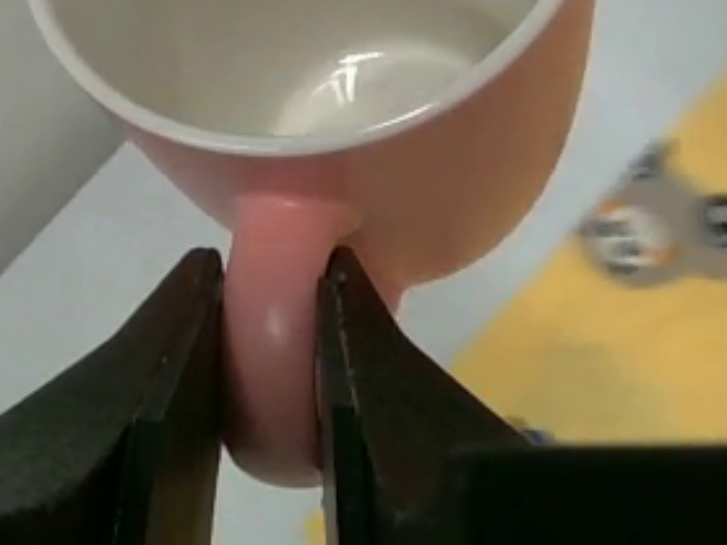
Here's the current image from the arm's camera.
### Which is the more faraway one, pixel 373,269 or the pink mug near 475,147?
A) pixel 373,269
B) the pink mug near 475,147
A)

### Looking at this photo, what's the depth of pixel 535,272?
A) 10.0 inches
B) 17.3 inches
B)

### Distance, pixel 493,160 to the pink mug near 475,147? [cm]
0.8 centimeters

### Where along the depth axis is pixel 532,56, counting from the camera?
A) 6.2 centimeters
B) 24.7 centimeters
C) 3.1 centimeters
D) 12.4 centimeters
D)

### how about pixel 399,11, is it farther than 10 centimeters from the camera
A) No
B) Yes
B)

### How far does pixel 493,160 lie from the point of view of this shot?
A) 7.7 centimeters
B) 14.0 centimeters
B)

